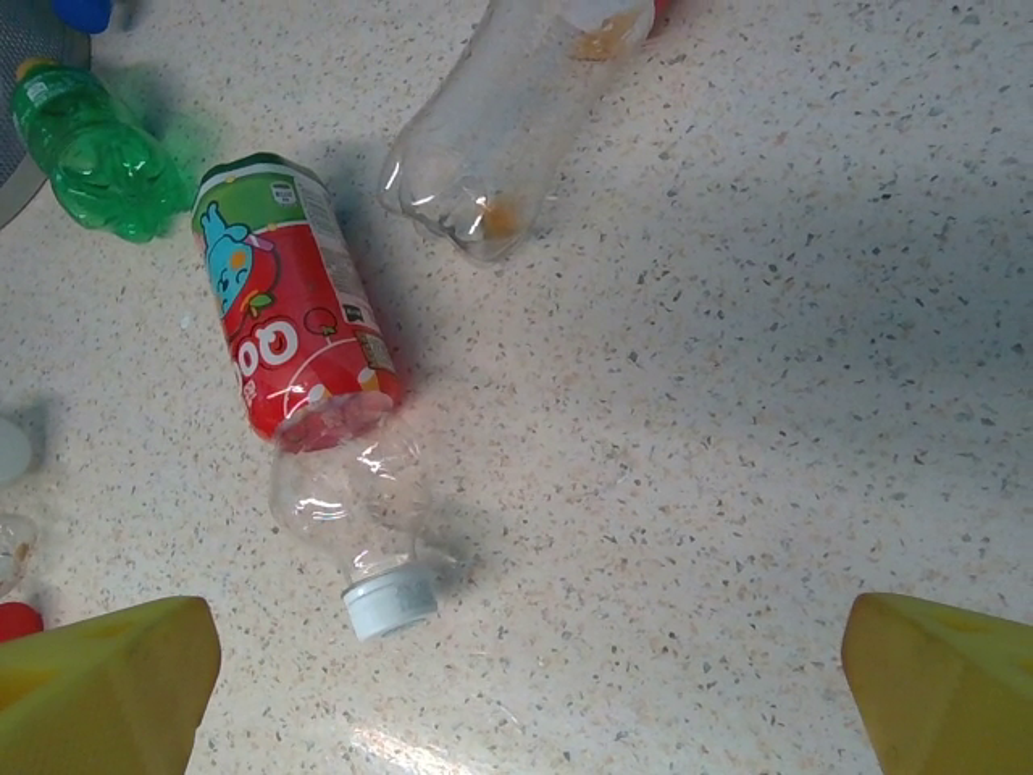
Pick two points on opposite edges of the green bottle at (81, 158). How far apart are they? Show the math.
Actual size ≈ 5.9 cm
Endpoints: (52, 186), (129, 115)
Size in pixels = sqrt((129 - 52)^2 + (186 - 115)^2) = 105 px
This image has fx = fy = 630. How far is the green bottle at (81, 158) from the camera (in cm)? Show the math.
Distance from the camera = focal length * actual size / size in pixels = 630 * 5.9 / 105 = 35.4 cm
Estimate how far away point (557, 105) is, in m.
0.255
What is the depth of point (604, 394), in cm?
24.2
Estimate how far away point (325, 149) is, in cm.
33.3
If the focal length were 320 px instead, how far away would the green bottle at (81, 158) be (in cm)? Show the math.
Distance from the camera = focal length * actual size / size in pixels = 320 * 5.9 / 105 = 18.0 cm
